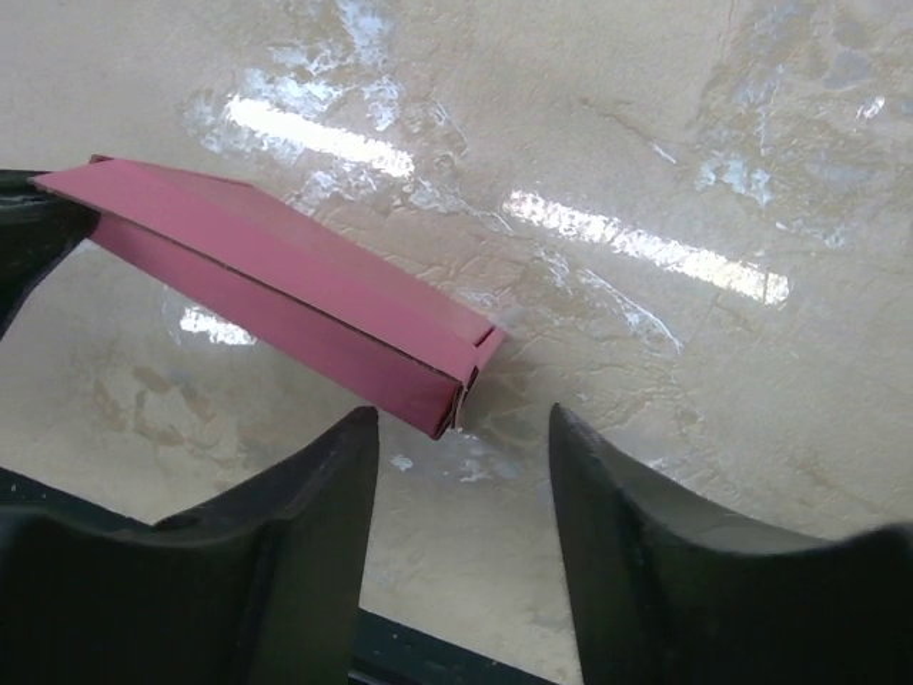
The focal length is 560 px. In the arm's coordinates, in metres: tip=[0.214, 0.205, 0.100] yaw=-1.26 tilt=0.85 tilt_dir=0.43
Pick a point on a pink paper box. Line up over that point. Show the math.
Pink paper box: at (258, 263)
Going straight down, the gripper lands at: (466, 414)
Offset right in the picture ≈ -0.054 m
Offset up in the picture ≈ 0.041 m
Picture right, in the arm's axes = (cos(yaw), sin(yaw)) = (cos(-1.26), sin(-1.26)) = (0.306, -0.952)
Picture up, in the arm's axes = (-sin(yaw), cos(yaw)) = (0.952, 0.306)
Move = offset right × picture right + offset up × picture up = -0.054 × (0.306, -0.952) + 0.041 × (0.952, 0.306) = (0.023, 0.064) m
New position = tip + move = (0.214, 0.205) + (0.023, 0.064) = (0.237, 0.269) m
Distance to move = √(0.023² + 0.064²) = 0.068 m
Lined up already (within 0.02 m)? 0.068 ≥ 0.02, so no
